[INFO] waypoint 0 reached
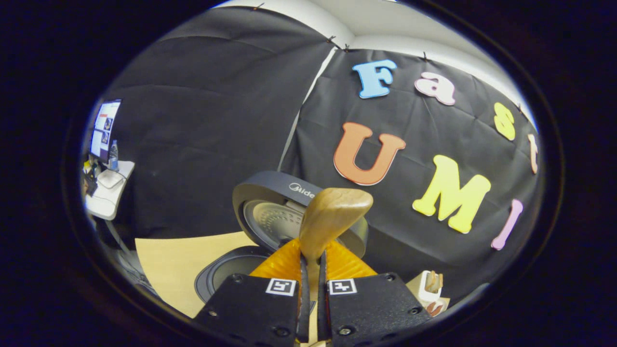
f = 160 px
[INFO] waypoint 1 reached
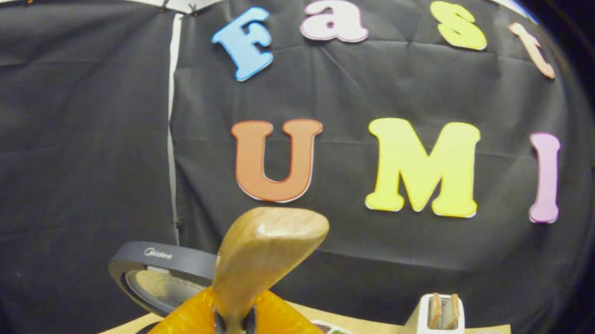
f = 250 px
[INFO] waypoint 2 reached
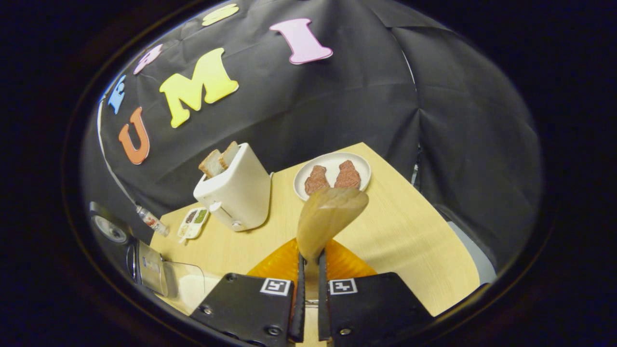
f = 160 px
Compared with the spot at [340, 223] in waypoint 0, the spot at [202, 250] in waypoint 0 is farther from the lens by 27 centimeters.
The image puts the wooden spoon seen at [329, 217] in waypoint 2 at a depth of 8 centimeters.
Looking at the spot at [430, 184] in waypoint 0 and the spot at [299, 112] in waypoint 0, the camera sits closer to the spot at [430, 184] in waypoint 0.
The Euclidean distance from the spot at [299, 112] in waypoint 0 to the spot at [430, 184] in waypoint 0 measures 82 centimeters.
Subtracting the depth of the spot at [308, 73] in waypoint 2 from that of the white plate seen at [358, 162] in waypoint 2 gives -7 centimeters.
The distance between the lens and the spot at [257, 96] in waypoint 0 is 64 centimeters.
